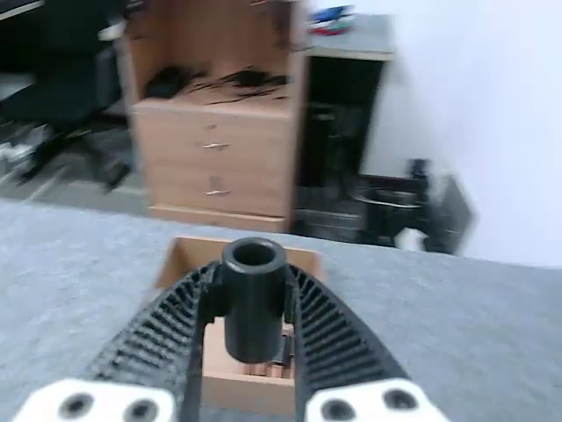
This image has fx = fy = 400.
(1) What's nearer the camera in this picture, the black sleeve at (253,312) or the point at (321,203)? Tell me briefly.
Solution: That would be the black sleeve at (253,312).
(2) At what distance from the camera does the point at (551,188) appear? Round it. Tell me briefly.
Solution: It's about 76 centimetres away.
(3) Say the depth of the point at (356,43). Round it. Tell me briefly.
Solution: Roughly 131 centimetres from the viewpoint.
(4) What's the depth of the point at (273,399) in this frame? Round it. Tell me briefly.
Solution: That's 40 centimetres.
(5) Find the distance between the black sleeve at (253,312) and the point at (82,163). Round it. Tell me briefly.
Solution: Best guess: 205 centimetres.
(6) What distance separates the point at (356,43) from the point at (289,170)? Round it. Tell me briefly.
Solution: Looks like 49 centimetres.
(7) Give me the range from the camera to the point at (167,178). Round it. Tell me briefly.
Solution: 131 centimetres or so.
